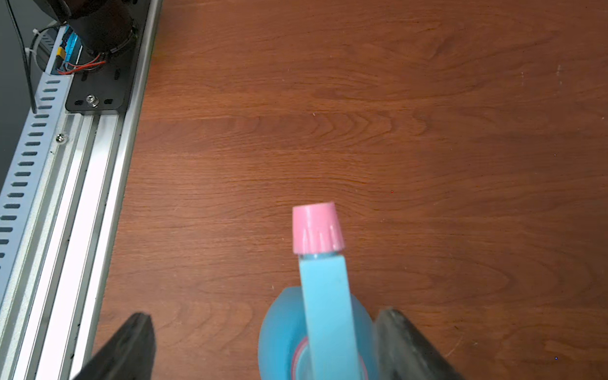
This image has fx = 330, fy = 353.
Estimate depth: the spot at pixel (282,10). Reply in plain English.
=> That's 39.0 centimetres.
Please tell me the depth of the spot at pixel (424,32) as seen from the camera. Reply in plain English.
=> The depth is 38.0 centimetres.
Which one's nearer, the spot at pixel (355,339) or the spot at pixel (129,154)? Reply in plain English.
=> The nearer one is the spot at pixel (355,339).
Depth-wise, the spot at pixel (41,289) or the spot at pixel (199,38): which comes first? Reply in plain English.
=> Closer: the spot at pixel (41,289)
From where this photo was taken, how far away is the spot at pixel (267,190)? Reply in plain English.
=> 32.5 centimetres from the camera.
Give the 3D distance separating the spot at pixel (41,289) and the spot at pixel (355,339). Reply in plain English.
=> About 33.2 centimetres, straight-line.
